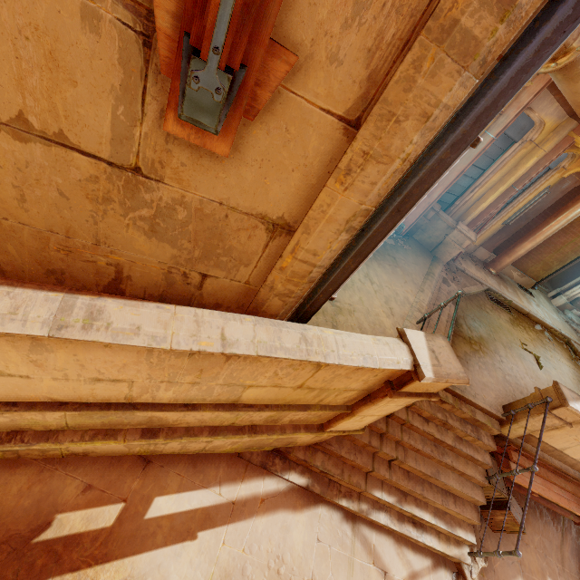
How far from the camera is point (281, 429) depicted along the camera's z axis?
3.70m

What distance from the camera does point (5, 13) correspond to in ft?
3.51

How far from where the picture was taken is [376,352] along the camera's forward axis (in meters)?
2.68

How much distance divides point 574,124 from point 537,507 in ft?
30.7

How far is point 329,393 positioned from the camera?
314 centimetres

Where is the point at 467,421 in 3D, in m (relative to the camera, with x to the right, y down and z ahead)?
(3.65, 2.72, 5.97)

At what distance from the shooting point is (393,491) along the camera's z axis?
17.2ft

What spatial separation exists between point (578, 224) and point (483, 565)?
10729mm

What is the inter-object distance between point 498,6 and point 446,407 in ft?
20.9

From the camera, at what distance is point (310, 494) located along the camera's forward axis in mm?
4828

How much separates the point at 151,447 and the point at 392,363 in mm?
3145

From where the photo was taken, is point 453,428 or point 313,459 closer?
point 313,459

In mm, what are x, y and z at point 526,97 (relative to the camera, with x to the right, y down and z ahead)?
(4491, -3650, 5496)

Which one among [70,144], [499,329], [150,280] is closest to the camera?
[70,144]

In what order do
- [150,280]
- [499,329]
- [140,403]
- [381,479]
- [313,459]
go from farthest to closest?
1. [499,329]
2. [381,479]
3. [313,459]
4. [140,403]
5. [150,280]

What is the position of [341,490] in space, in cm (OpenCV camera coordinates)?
(88, 347, 501)

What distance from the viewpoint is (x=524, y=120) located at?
650 centimetres

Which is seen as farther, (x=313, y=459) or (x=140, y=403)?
(x=313, y=459)

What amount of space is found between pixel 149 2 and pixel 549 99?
27.0ft

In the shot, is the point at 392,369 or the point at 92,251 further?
the point at 392,369

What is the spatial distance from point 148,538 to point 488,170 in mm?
10109

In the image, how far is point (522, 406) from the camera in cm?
591

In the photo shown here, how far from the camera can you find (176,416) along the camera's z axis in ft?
9.55
